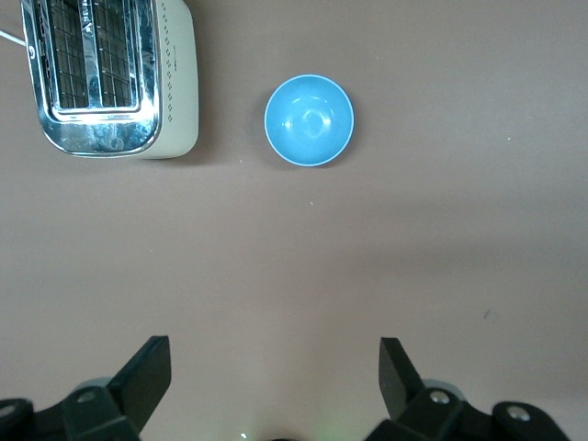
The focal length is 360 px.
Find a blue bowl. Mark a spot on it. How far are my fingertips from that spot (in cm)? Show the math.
Where the fingertips would meet: pixel (274, 359), depth ≈ 16.4 cm
Blue bowl: pixel (309, 110), depth ≈ 57.4 cm
Forward = object depth − fingertip depth = 57.4 − 16.4 = 41.0 cm
Right of the fingertips ≈ 3.0 cm
Down from the fingertips ≈ -24.6 cm
Total distance = √(forward² + right² + down²) = √(41.0² + 3.0² + (-24.6)²) = 47.9 cm
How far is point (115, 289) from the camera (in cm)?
65.1
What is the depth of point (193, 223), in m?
0.627
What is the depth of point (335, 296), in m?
0.642
